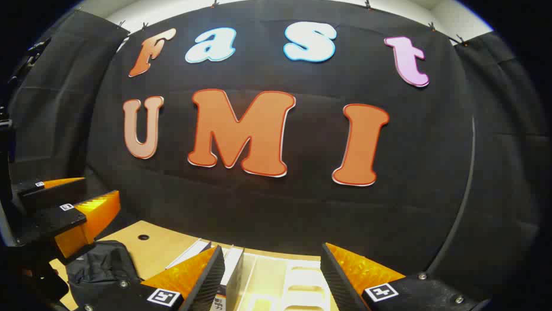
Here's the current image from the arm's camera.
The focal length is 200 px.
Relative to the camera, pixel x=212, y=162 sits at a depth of 0.649 m.
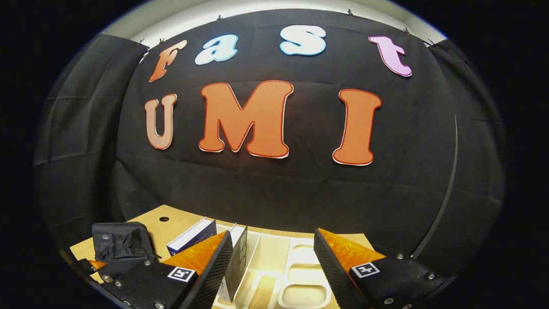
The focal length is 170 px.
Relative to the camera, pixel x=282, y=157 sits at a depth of 0.558 m.
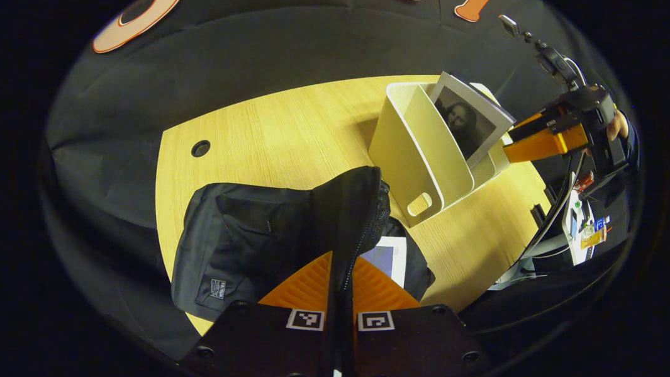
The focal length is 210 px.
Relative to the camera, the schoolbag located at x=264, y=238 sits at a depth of 0.316 m.
